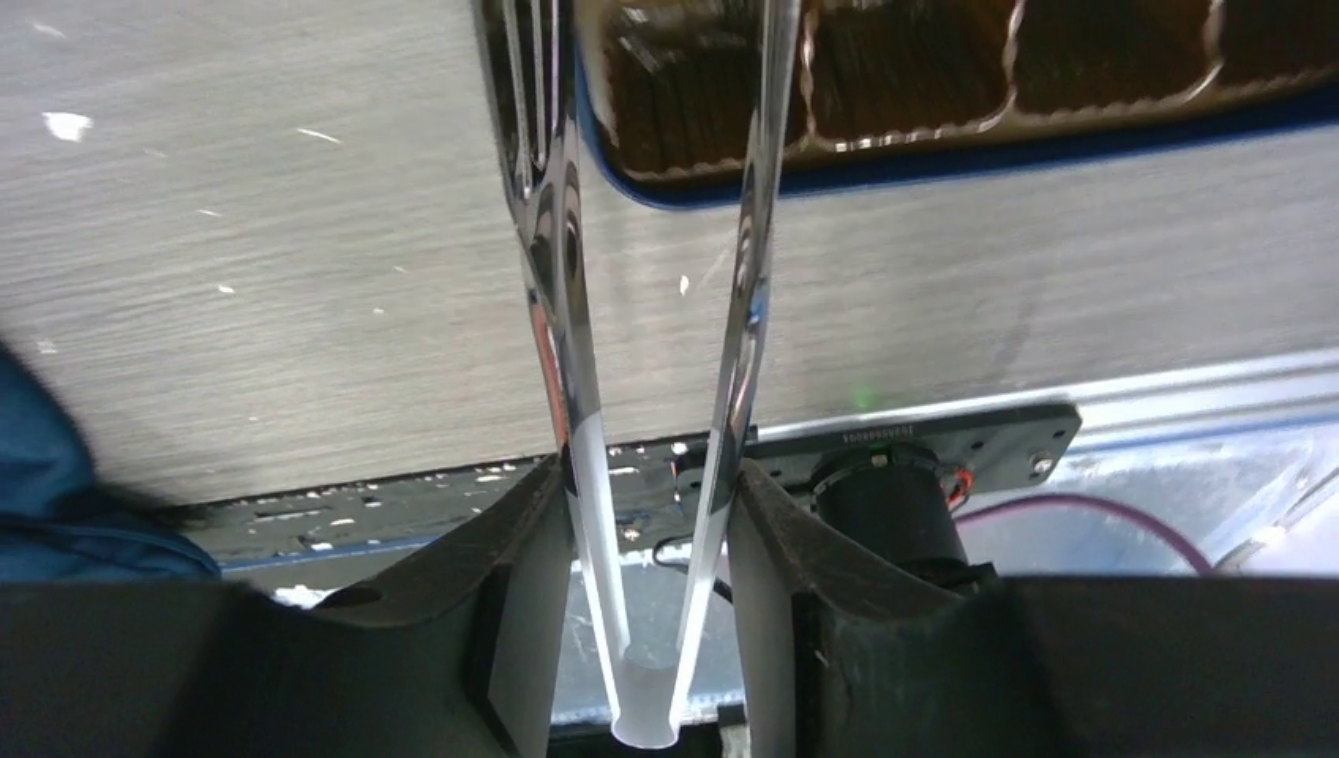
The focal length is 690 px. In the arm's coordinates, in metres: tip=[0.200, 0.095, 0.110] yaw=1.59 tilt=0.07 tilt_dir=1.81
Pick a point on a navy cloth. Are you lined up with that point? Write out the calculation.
Navy cloth: at (71, 537)
Going straight down, the gripper lands at: (628, 195)
Error right in the picture ≈ -0.249 m
Error up in the picture ≈ -0.143 m
Picture right, in the arm's axes = (cos(yaw), sin(yaw)) = (cos(1.59), sin(1.59)) = (-0.019, 1.000)
Picture up, in the arm's axes = (-sin(yaw), cos(yaw)) = (-1.000, -0.019)
Move = error right × picture right + error up × picture up = -0.249 × (-0.019, 1.000) + (-0.143) × (-1.000, -0.019) = (0.148, -0.246) m
Goal = tip + move = (0.200, 0.095) + (0.148, -0.246) = (0.348, -0.151) m
Length of the move = √(0.148² + (-0.246)²) = 0.287 m
Lined up (within 0.02 m)? 0.287 ≥ 0.02, so no
